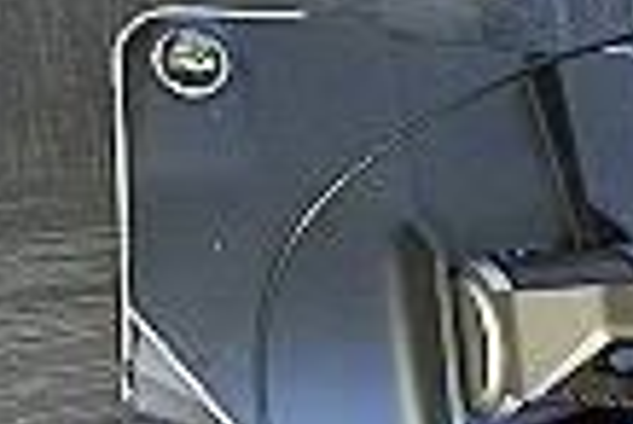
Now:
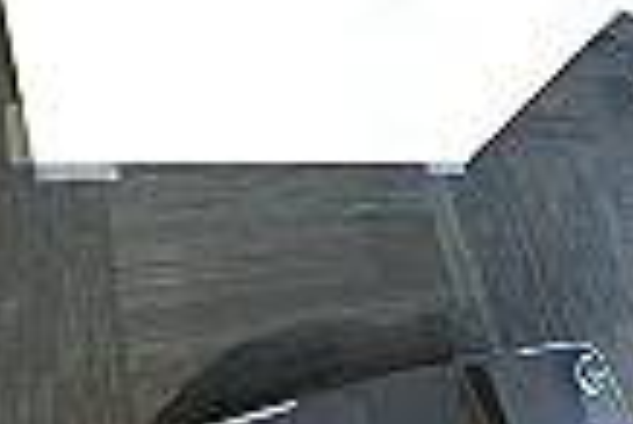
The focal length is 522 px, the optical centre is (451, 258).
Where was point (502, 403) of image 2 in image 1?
[565, 98]
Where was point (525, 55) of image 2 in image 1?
out of view
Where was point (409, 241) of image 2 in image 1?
out of view
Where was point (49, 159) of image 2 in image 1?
out of view
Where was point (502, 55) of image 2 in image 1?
out of view
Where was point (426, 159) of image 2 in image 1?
out of view
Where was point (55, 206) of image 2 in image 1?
out of view
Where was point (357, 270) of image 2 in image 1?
out of view
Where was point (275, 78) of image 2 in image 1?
out of view
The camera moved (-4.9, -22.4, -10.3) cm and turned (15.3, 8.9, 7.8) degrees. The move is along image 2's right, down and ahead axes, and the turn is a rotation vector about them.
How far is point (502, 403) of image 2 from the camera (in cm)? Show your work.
In image 1: (565, 98)
Lens distortion: small
Corrected for the turn = (565, 98) rotated by (-15.3, -8.9, -7.8) degrees = (467, 236)
Shift in y = 236 − 403 = -167 px
Pixels from centre = 236 − 258 = -22 px
Depth = (focal length × move down − pixels from centre × move ahead) / shift = (522 × (-22.4) − (-22) × (-10.3)) / (-167) = (-11692.8 − 226.6) / (-167) = -11919.4 / (-167) = 71.4 cm
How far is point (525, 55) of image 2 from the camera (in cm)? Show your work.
In image 1: out of view, so can't triangulate
Depth by eye ≈ 88.4 cm
